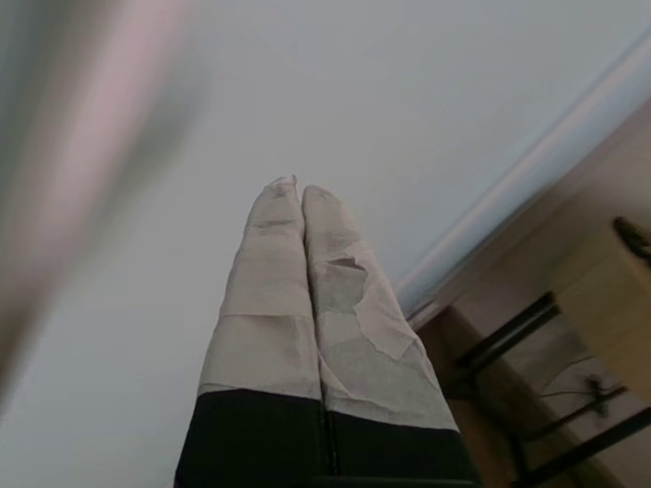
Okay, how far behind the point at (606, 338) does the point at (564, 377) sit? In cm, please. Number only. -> 44
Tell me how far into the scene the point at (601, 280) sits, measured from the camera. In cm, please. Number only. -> 121
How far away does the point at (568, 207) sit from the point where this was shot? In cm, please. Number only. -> 149
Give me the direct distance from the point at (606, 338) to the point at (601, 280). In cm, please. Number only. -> 11
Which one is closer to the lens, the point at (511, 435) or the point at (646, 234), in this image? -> point at (646, 234)
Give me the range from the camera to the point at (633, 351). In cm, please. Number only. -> 116
